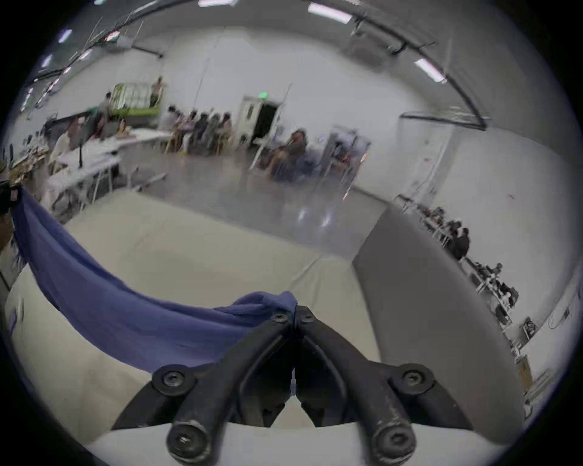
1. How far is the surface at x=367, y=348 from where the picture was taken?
0.62 m
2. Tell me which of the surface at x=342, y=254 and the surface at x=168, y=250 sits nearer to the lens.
The surface at x=168, y=250
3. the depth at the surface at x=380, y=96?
4.62 m
